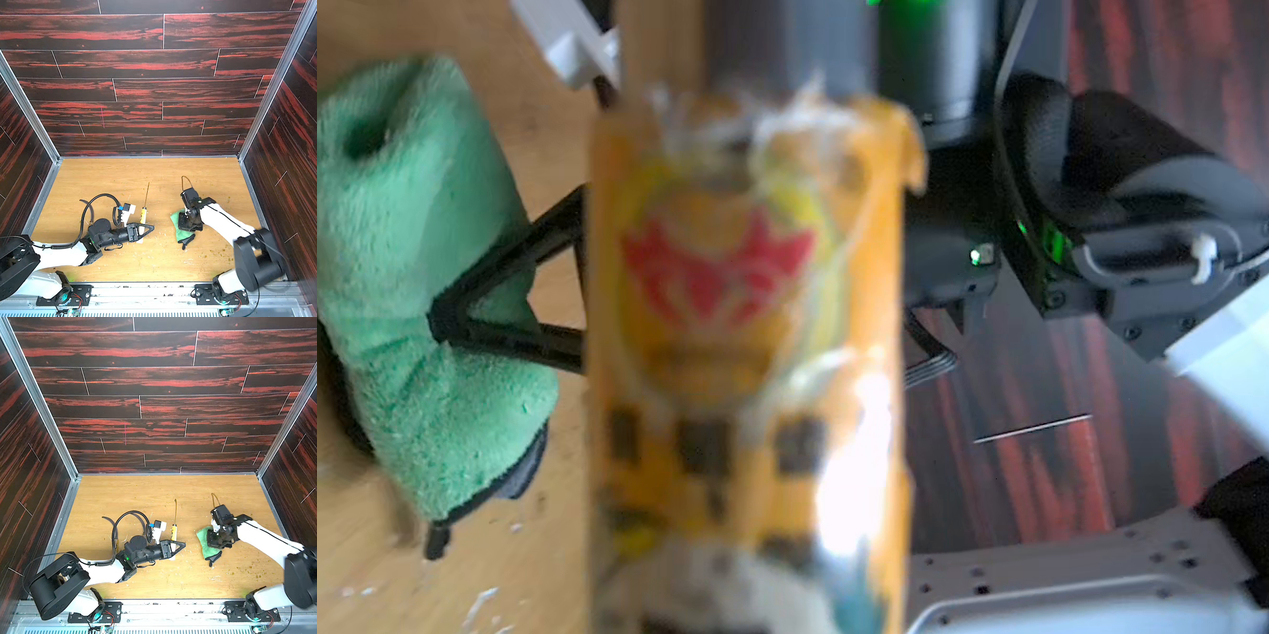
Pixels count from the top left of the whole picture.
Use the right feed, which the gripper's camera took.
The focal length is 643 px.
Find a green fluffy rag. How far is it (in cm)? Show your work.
Pixel: (413, 258)
Endpoints: (349, 75), (508, 498)
Span in pixels = sqrt((508 - 349)**2 + (498 - 75)**2) = 452 px
True span ~ 15.6 cm
Depth = focal length * true span / span in pixels = 643 * 15.6 / 452 = 22.2 cm
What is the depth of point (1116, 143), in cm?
21.3
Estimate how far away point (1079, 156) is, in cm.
21.6
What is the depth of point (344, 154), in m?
0.194
